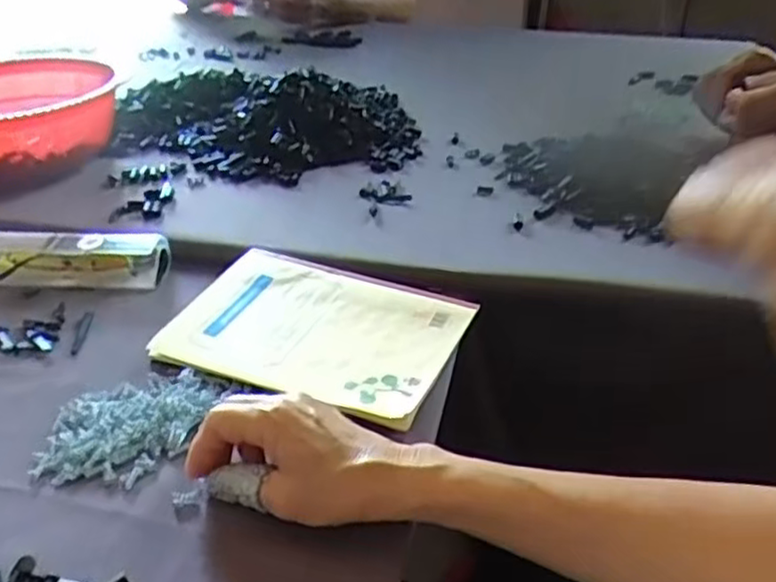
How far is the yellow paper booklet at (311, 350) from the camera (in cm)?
52.0
